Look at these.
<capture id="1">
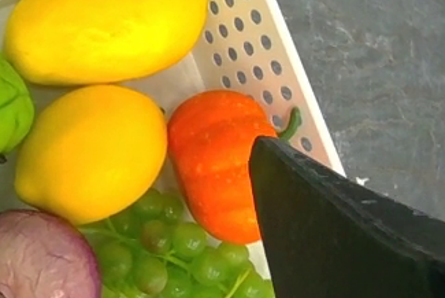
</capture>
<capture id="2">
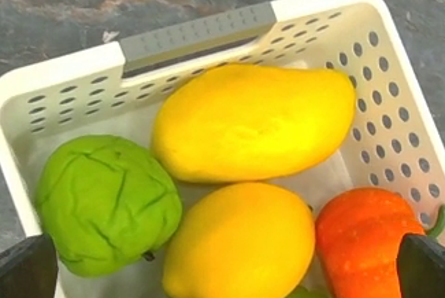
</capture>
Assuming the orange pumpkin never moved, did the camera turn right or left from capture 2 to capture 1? right
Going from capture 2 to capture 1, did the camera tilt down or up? down
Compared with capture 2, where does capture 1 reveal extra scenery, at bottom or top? bottom
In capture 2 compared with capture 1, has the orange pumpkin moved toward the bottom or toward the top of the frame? toward the bottom
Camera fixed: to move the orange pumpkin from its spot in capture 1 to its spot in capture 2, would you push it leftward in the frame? no
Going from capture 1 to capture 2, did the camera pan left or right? left
